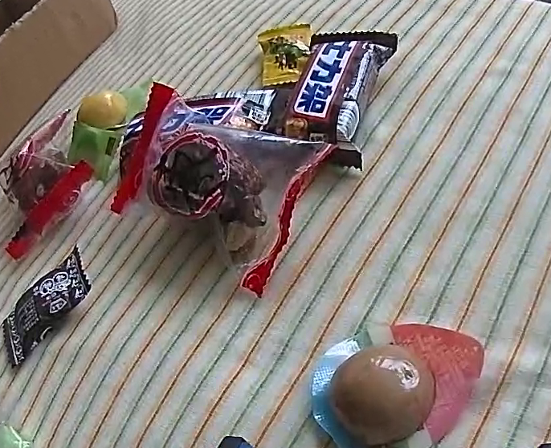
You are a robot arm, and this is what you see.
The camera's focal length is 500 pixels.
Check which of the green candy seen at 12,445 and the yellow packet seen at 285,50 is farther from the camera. the yellow packet
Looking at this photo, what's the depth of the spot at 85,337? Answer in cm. approx. 17.8cm
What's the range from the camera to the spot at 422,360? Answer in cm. approx. 12.6cm
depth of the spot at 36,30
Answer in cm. approx. 28.5cm
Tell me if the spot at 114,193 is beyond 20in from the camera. no
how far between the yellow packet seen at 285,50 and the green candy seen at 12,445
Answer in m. approx. 0.206m
